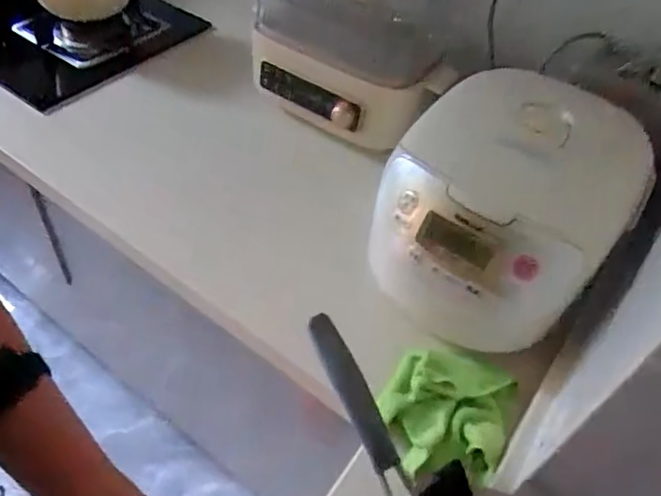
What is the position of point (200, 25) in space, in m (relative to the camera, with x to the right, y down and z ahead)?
(-0.256, -0.437, 1.068)

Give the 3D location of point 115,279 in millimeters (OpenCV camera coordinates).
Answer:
(-438, 64, 1141)

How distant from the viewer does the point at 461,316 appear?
63.5 centimetres

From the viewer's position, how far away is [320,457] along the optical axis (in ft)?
4.286

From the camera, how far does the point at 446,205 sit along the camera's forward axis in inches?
22.85

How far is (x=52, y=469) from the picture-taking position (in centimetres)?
41.1

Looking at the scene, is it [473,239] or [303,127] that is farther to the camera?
[303,127]

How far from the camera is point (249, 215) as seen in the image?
1.062 m

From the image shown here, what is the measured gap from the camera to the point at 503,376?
65.1cm

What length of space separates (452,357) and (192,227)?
0.634 m

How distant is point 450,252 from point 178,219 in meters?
0.679

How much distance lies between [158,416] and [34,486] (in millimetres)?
956

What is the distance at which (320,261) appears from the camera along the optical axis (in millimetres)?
969

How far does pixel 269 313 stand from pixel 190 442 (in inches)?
17.91

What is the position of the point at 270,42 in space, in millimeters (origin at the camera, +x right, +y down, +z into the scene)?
(-97, -331, 882)

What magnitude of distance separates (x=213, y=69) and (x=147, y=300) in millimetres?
488

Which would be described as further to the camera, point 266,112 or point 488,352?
point 266,112

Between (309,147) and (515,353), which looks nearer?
(515,353)

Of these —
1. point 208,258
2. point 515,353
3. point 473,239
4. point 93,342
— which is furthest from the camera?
point 93,342

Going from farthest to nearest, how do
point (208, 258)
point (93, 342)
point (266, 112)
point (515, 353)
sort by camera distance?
point (93, 342) → point (208, 258) → point (266, 112) → point (515, 353)

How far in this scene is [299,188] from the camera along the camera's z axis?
992 millimetres

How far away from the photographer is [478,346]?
0.663m

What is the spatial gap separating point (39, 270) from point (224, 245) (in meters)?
0.415
